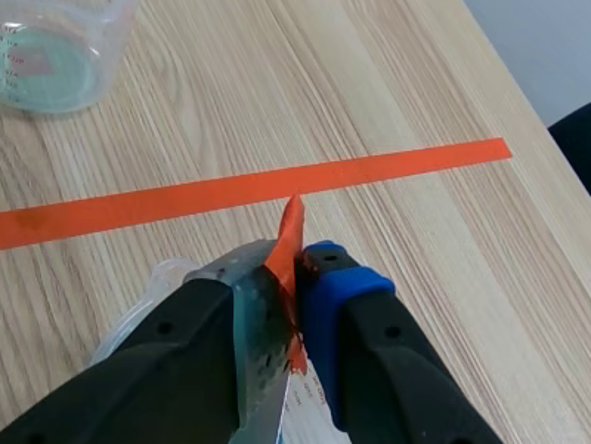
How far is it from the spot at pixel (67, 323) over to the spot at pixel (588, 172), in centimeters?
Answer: Around 44.4 centimeters.
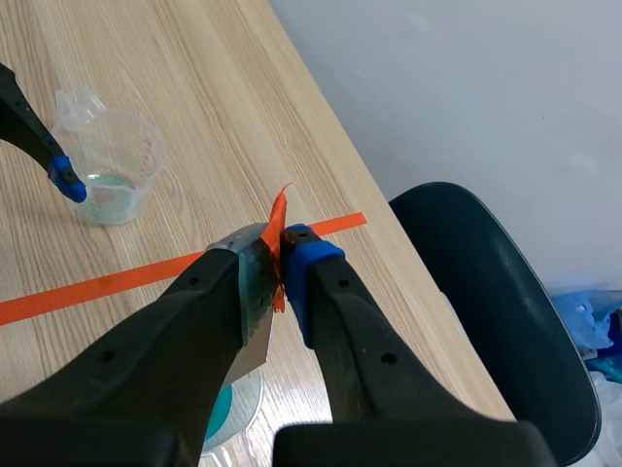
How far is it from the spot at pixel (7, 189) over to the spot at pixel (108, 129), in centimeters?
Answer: Around 11.3 centimeters.
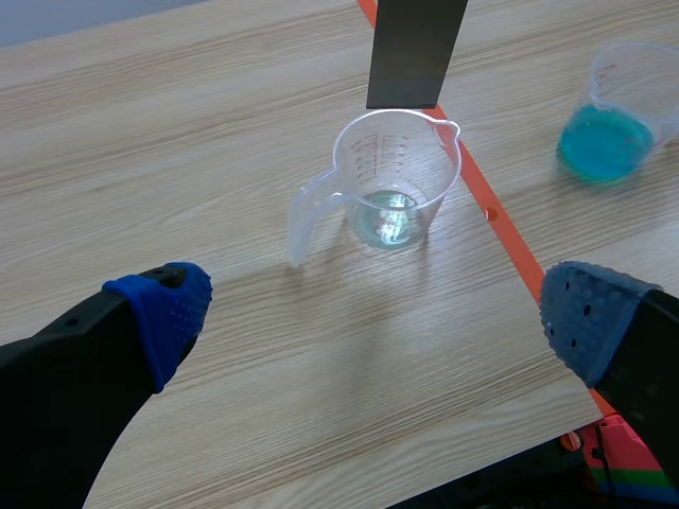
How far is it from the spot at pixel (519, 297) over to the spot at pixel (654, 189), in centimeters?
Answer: Around 18.1 centimeters.
